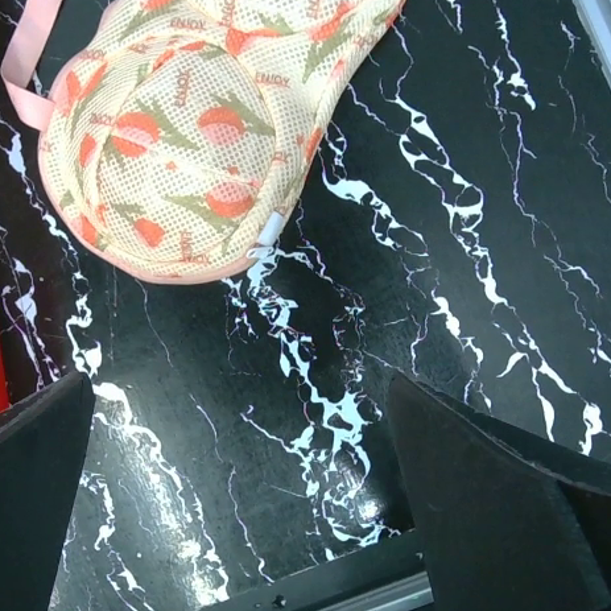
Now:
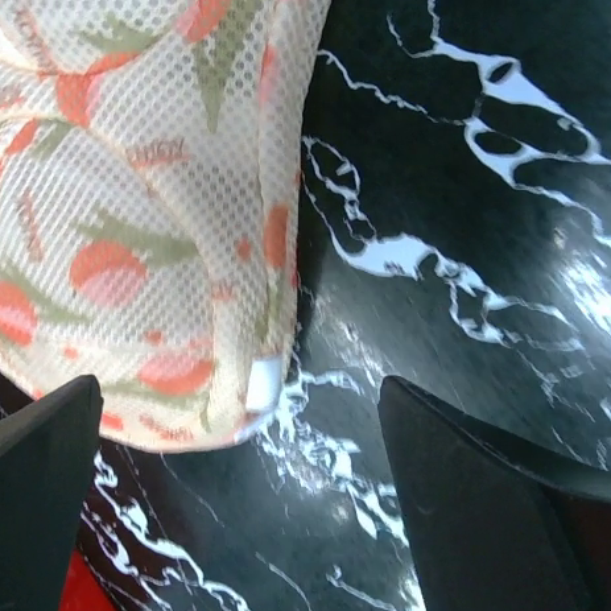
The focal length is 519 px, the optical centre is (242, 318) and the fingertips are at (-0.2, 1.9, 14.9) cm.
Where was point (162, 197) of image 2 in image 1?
[267, 101]
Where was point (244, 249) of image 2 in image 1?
[299, 140]
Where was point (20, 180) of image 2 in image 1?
[186, 63]
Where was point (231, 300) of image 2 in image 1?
[283, 163]
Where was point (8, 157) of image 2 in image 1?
[181, 51]
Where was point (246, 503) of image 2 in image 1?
[199, 346]
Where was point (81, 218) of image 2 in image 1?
[218, 93]
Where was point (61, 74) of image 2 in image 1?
[232, 28]
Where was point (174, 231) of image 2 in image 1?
[266, 119]
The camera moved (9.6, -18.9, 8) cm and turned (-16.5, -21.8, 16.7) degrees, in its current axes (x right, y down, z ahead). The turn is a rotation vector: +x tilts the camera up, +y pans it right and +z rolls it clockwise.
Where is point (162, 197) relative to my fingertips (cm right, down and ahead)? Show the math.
Match in image 1: (267, 101)
Lens distortion: small
Corrected for the turn = (267, 101) rotated by (16.5, 21.8, -16.7) degrees = (392, -164)
Disparity in y = -164 − 197 = -361 px
Pixels from centre = -164 − 318 = -482 px
Depth = (focal length × move down − pixels from centre × move ahead) / disparity = (519 × (-18.9) − (-482) × 8) / (-361) = (-9809.1 − (-3856)) / (-361) = -5953.1 / (-361) = 16.5 cm
Right of the camera = (x − centre x) × depth / focal length = (162 − 242) × 16.5 / 519 = -2.5 cm
Down from the camera = (y − centre y) × depth / focal length = (197 − 318) × 16.5 / 519 = -3.8 cm
From the fingertips = (right, down, depth) − fingertips = (-2.5, -3.8, 16.5) − (-0.2, 1.9, 14.9) = (-2.3, -5.7, 1.6) cm
Would the fingertips close on that exact spot? no
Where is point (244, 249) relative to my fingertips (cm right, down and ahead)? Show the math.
Match in image 1: (299, 140)
Lens distortion: small
Corrected for the turn = (299, 140) rotated by (16.5, 21.8, -16.7) degrees = (447, -131)
Disparity in y = -131 − 249 = -380 px
Pixels from centre = -131 − 318 = -449 px
Depth = (focal length × move down − pixels from centre × move ahead) / disparity = (519 × (-18.9) − (-449) × 8) / (-380) = (-9809.1 − (-3592)) / (-380) = -6217.1 / (-380) = 16.4 cm
Right of the camera = (x − centre x) × depth / focal length = (244 − 242) × 16.4 / 519 = 0.1 cm
Down from the camera = (y − centre y) × depth / focal length = (249 − 318) × 16.4 / 519 = -2.2 cm
From the fingertips = (right, down, depth) − fingertips = (0.1, -2.2, 16.4) − (-0.2, 1.9, 14.9) = (0.3, -4.1, 1.5) cm
Would the fingertips close on that exact spot? no
